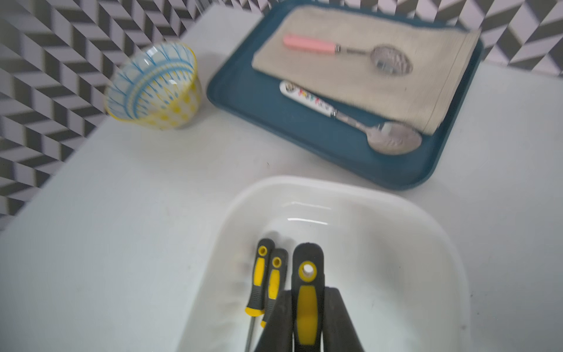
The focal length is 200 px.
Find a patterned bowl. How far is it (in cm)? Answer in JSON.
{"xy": [153, 91], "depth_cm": 30.3}
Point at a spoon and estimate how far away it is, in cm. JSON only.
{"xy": [388, 57], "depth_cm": 23.8}
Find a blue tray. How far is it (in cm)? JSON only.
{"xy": [243, 91], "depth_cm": 27.9}
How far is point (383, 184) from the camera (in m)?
0.193
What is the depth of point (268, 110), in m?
0.260
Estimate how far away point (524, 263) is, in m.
0.164
